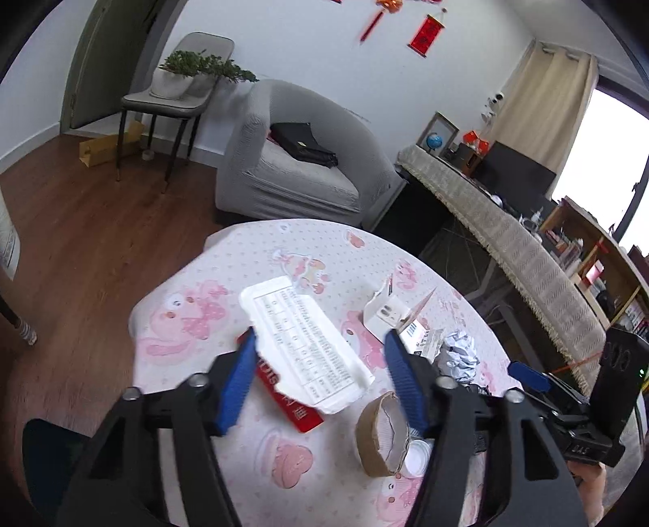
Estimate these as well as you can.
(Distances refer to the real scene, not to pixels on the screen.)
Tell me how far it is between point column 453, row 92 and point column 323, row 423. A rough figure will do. 191 centimetres
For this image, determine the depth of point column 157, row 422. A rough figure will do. 6 centimetres
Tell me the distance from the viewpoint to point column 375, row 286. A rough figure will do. 28 centimetres
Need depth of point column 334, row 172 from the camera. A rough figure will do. 114 centimetres
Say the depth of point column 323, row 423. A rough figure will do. 14 centimetres
